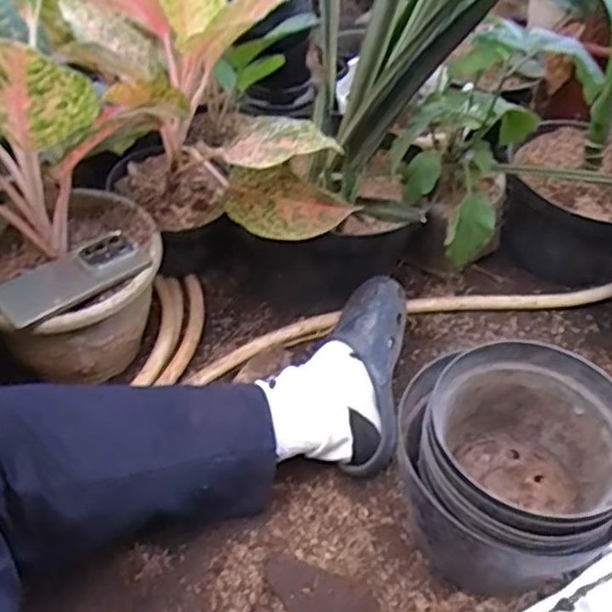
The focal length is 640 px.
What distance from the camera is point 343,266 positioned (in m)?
0.85

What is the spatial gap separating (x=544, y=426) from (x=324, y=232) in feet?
1.04

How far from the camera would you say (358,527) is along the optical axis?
2.342 ft

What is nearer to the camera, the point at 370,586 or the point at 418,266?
the point at 370,586

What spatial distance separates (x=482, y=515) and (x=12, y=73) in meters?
0.52

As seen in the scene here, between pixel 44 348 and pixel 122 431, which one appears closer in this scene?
pixel 122 431

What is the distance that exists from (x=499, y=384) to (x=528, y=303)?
0.34 m

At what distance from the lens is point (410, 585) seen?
2.203 feet

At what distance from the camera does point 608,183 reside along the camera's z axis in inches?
36.31

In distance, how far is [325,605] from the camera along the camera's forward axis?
649mm

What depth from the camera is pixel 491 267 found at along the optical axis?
102.5 cm

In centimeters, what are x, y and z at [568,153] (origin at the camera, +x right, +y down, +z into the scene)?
(40.3, -23.6, 97.5)

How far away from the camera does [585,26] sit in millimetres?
1155

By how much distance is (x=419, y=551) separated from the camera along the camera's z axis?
0.69 metres

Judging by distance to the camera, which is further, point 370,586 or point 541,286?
point 541,286

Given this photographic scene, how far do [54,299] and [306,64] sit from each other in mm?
602

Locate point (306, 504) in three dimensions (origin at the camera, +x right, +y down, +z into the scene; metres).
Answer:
(0.001, 0.225, 0.739)

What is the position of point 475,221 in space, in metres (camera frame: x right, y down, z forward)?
(0.218, -0.110, 0.822)

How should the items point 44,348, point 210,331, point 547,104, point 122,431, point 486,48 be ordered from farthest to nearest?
point 547,104, point 210,331, point 486,48, point 44,348, point 122,431

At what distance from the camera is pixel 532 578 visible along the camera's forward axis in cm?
59.1

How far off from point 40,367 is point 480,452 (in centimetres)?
50.3

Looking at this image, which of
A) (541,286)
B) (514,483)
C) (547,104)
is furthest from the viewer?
(547,104)

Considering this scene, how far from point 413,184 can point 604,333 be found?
1.183ft
